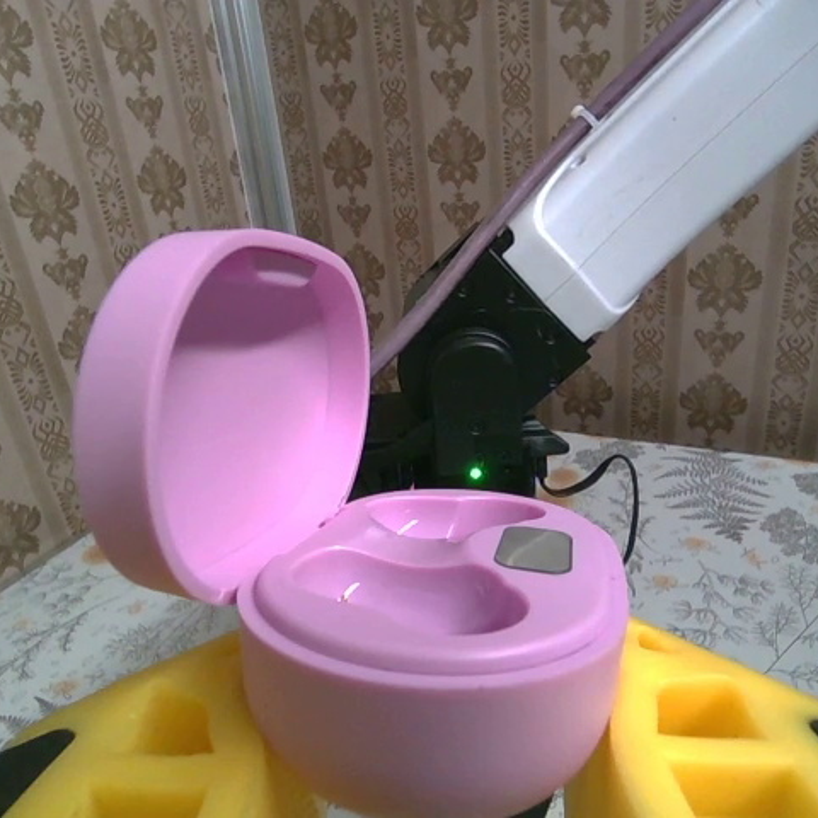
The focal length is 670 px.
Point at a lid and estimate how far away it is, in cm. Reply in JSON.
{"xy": [222, 409], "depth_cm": 8.5}
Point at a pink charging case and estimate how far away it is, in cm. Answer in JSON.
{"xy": [384, 668], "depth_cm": 5.3}
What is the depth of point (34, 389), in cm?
61.1
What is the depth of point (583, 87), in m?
0.64
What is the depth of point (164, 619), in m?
0.51
